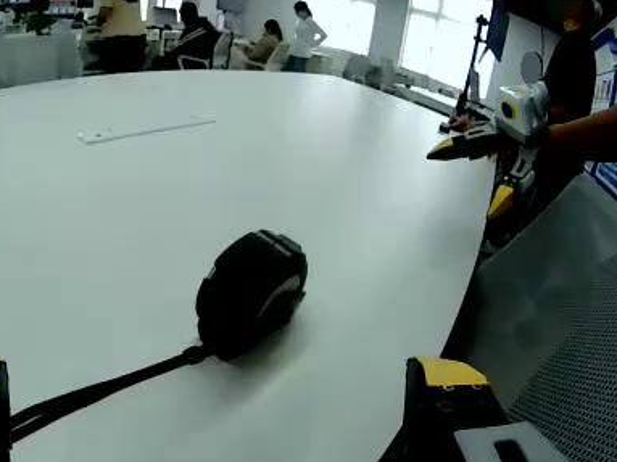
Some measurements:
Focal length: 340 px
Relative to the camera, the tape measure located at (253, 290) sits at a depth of 21 centimeters.
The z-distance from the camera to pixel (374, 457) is 20 centimeters.
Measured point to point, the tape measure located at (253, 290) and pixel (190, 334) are 8 centimeters apart.
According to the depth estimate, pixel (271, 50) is 435 centimeters from the camera.
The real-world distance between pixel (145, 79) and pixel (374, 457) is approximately 113 centimeters.
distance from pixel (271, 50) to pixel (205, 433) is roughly 495 centimeters
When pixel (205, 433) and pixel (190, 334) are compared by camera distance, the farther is pixel (190, 334).
